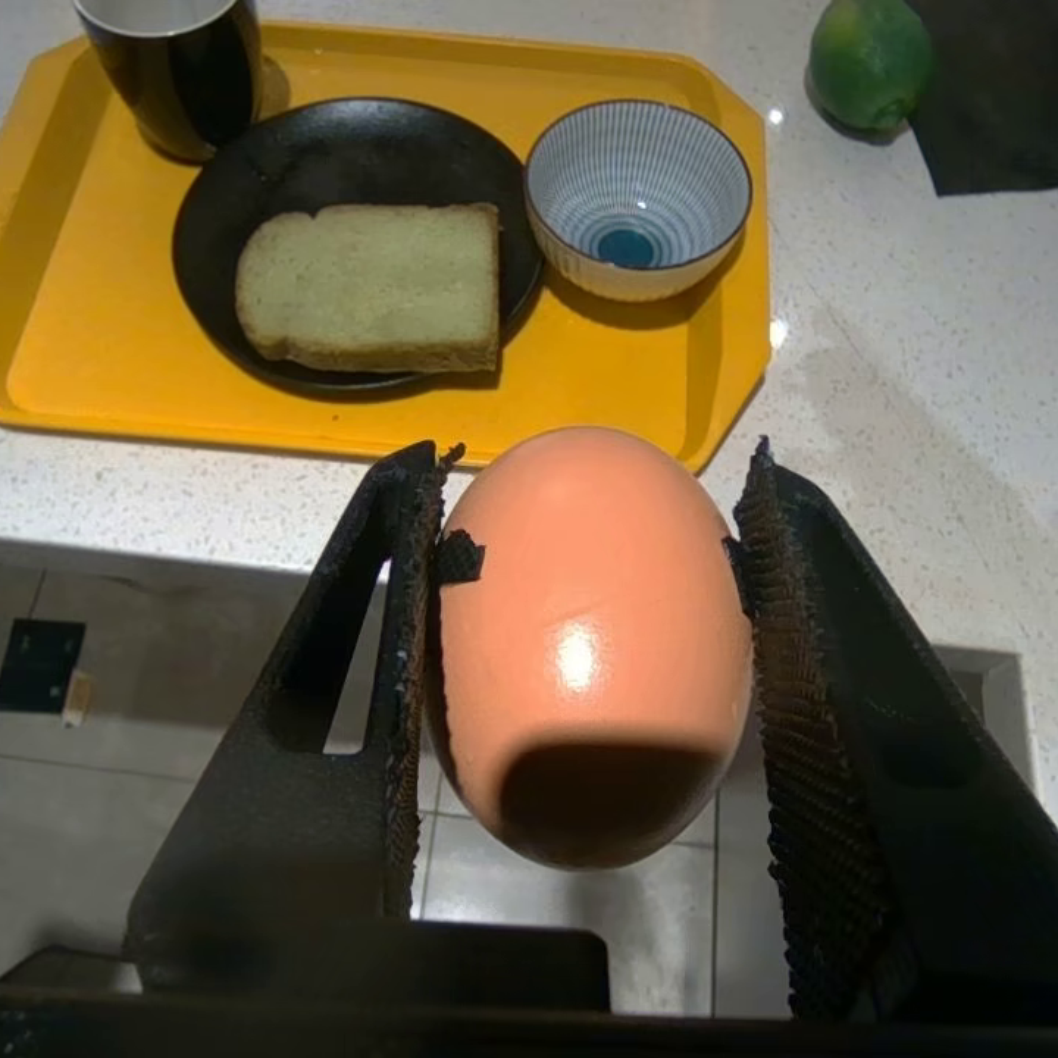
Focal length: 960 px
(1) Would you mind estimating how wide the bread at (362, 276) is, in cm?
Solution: 13.5 cm
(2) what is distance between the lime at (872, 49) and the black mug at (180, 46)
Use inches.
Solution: Close to 14.9 in.
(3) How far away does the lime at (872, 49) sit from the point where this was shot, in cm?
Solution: Close to 53.8 cm.
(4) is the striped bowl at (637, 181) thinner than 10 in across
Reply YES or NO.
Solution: YES
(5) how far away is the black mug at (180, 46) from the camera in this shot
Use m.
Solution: Roughly 0.475 m.
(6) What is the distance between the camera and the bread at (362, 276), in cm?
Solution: 49.2 cm, roughly.
